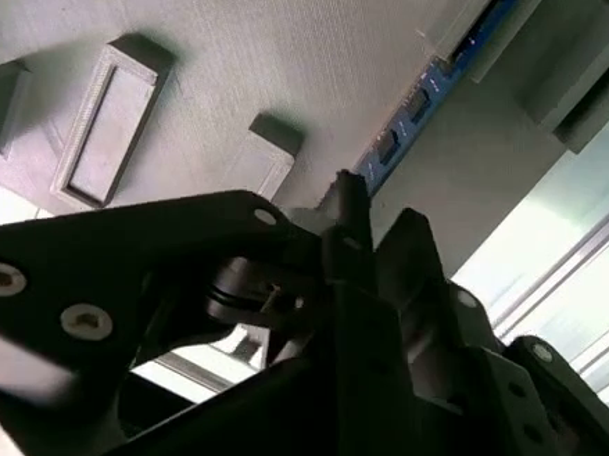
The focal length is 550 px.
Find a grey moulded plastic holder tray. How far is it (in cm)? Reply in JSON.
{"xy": [133, 65], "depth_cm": 16.0}
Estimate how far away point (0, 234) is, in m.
0.079
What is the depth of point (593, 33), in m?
0.148
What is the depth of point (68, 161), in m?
0.177
